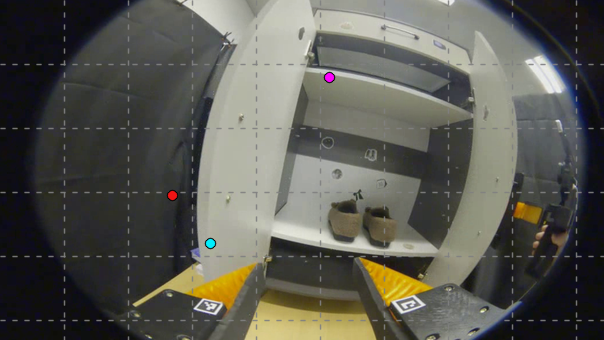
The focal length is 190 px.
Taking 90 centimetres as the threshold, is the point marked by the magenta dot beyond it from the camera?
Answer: nope
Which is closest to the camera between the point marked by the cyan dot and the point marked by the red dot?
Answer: point marked by the cyan dot
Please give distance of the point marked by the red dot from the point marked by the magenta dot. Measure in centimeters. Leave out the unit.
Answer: 99.7
